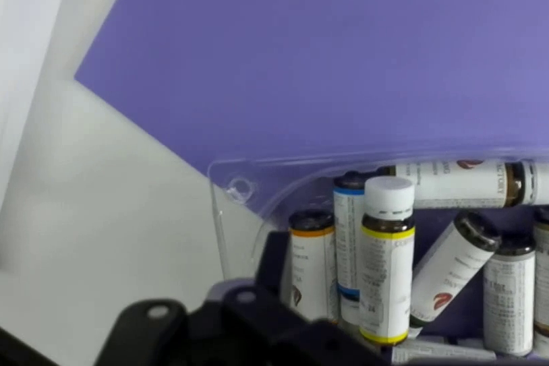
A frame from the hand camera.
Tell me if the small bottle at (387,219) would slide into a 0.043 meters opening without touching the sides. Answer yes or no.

yes

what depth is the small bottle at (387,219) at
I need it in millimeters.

Roughly 212 millimeters from the viewpoint.

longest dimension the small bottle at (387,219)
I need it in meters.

That's around 0.078 meters.

